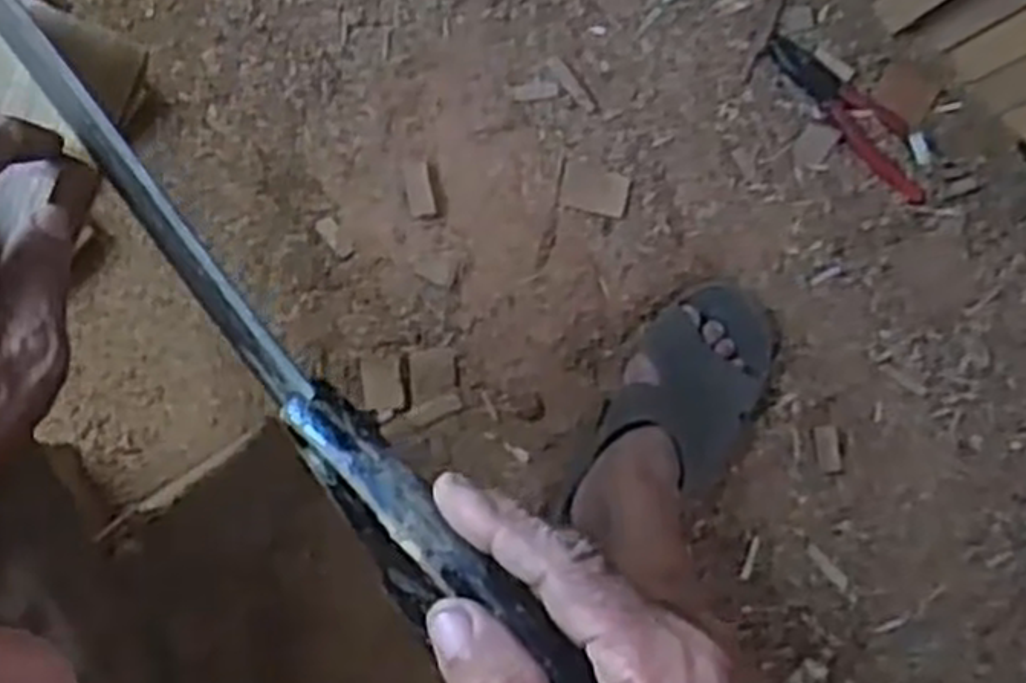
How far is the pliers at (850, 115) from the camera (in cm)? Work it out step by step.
Edges: (775, 31), (926, 198)
Actual size parallel to the image plane ≈ 20.4 cm
Apparent size = √((926 - 775)² + (198 - 31)²) = 225 px
Focal length ≈ 1160 px
Depth = focal length · actual size / apparent size = 1160 · 20.4 / 225 = 105.2 cm
